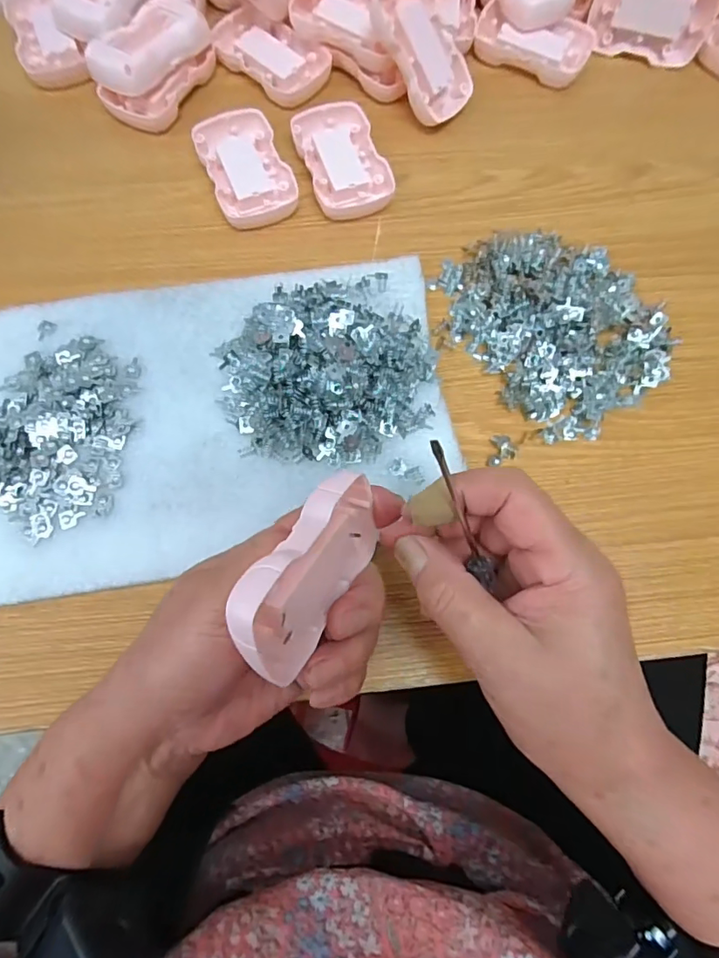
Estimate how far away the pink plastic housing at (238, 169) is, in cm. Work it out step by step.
Opposite edges: (223, 112), (271, 224)
Physical size ≈ 8.6 cm
Apparent size = √((271 − 223)² + (224 − 112)²) = 122 px
Focal length ≈ 510 px
Distance = focal length × physical size / apparent size = 510 × 8.6 / 122 = 36.0 cm
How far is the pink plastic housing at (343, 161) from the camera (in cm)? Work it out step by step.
Opposite edges: (321, 105), (366, 216)
Physical size ≈ 8.6 cm
Apparent size = √((366 − 321)² + (216 − 105)²) = 120 px
Distance = focal length × physical size / apparent size = 510 × 8.6 / 120 = 36.5 cm
